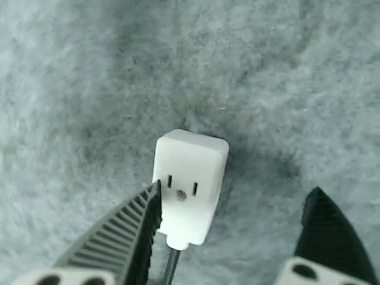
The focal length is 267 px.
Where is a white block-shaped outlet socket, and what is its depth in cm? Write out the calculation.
Position in the image: (190, 187)
Edge pixels: (173, 248), (194, 133)
Apparent size = √((194 - 173)² + (248 - 133)²) = 117 px
Physical size ≈ 6.0 cm
Depth = focal length · physical size / apparent size = 267 · 6.0 / 117 = 13.7 cm
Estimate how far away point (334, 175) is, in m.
0.130
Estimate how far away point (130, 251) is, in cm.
8.3
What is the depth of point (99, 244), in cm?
8.6
